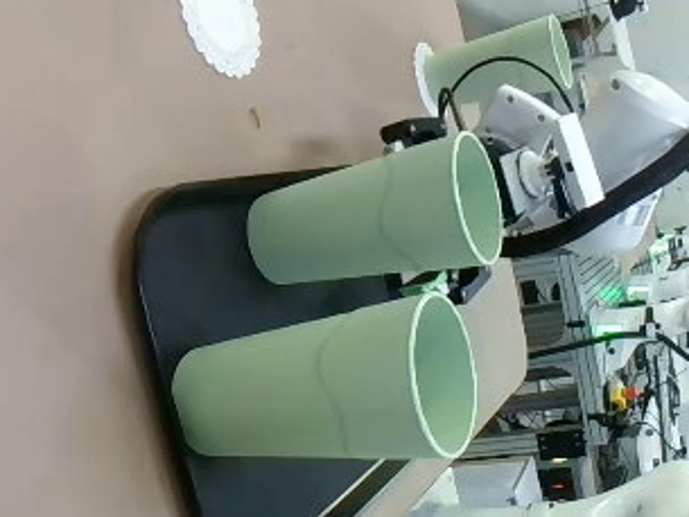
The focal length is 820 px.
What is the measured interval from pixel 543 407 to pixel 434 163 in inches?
73.42

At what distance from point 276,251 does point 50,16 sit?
0.218m

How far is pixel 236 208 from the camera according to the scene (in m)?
0.552

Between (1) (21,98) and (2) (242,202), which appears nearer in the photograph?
(1) (21,98)

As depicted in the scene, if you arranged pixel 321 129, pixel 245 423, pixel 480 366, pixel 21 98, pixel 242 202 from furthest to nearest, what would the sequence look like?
pixel 480 366 → pixel 321 129 → pixel 242 202 → pixel 245 423 → pixel 21 98

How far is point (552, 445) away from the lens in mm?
2142

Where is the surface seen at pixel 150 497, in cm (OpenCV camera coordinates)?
(-10.9, 13.0, 43.1)

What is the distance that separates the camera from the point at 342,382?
15.66 inches

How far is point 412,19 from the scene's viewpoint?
3.184 ft

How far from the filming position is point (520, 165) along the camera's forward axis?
2.159ft

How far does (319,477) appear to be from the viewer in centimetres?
59.2

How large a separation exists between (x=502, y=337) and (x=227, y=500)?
659 mm

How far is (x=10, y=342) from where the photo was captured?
364 millimetres

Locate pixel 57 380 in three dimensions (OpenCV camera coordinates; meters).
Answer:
(-0.143, 0.058, 0.387)

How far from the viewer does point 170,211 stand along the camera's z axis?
0.485 m

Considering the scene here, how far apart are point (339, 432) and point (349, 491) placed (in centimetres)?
24.6

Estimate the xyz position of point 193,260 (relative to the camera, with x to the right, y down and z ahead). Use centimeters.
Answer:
(-9.3, 0.0, 49.9)

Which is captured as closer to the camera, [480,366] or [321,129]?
[321,129]

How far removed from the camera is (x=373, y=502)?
0.639m

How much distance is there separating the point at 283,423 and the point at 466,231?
16.1cm

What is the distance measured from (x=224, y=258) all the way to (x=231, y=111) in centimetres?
11.3

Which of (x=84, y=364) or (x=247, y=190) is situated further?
(x=247, y=190)

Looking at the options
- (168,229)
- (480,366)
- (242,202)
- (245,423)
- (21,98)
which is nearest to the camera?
(21,98)
